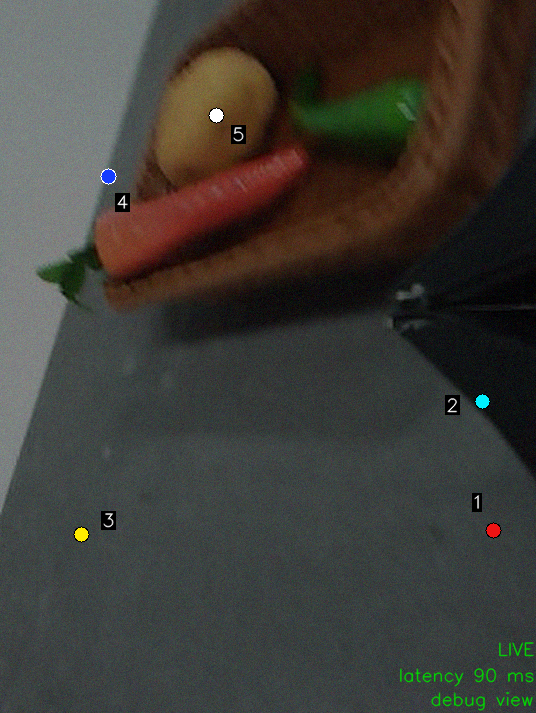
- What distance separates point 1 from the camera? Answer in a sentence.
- Relative to the camera, point 1 sits at a depth of 283 mm.
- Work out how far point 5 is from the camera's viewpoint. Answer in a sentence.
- The z-distance from the camera to point 5 is 469 mm.
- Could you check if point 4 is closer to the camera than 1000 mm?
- yes
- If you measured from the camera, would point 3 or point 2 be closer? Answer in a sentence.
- Of point 3 and point 2, nearest the camera position is point 2.
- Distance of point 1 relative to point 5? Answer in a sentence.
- The distance separating point 5 and point 1 is roughly 293 mm.
